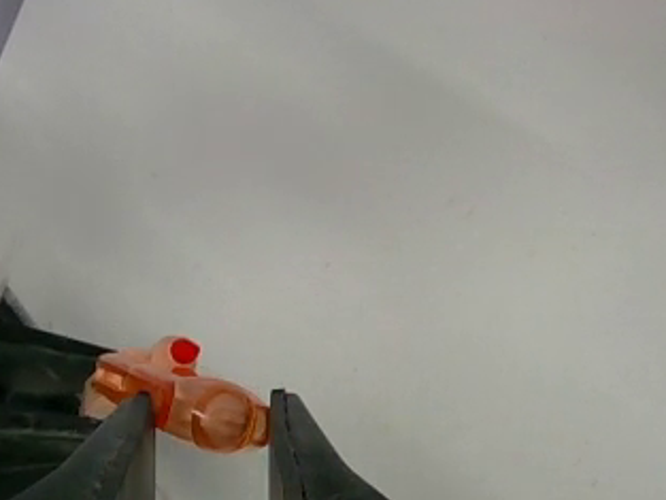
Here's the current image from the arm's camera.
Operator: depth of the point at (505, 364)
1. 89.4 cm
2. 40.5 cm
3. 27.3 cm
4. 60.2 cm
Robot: 2. 40.5 cm
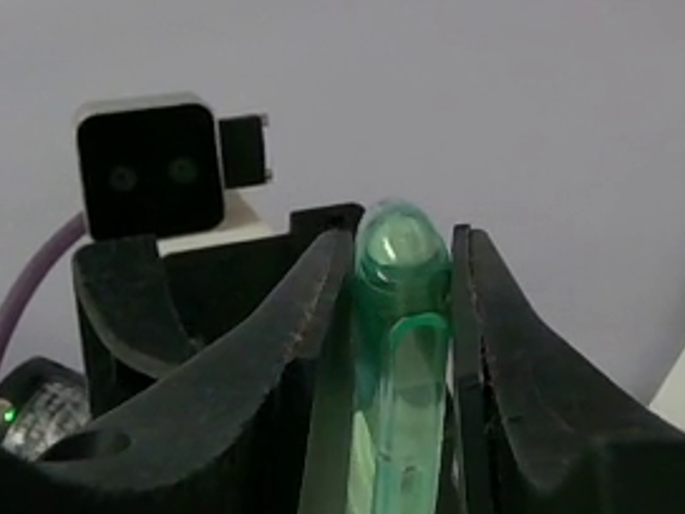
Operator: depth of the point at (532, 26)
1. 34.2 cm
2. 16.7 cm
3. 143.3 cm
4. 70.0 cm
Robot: 4. 70.0 cm
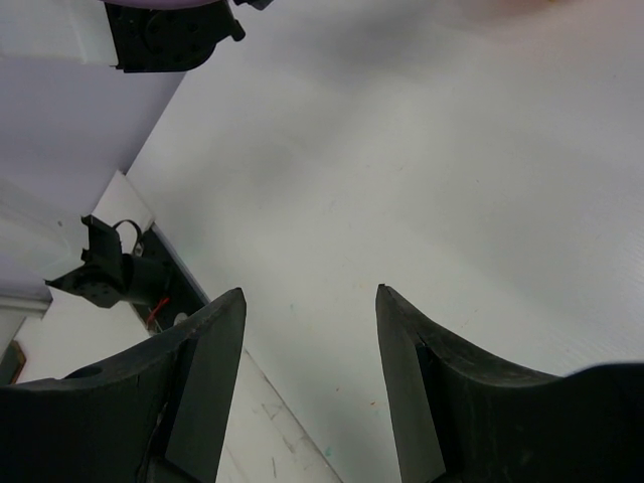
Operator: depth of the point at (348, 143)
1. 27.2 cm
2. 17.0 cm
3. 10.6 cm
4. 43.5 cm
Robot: 4. 43.5 cm
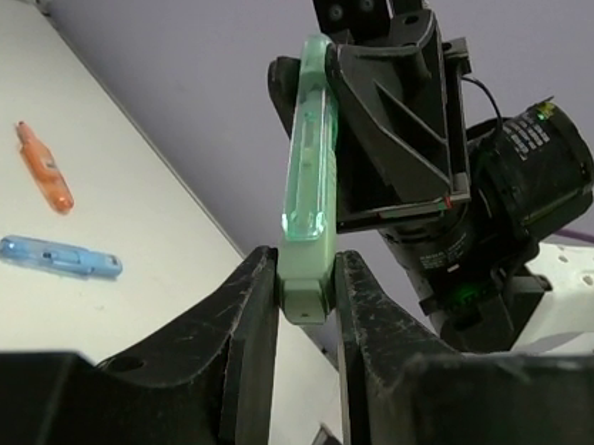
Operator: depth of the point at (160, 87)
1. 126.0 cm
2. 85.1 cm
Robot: 2. 85.1 cm
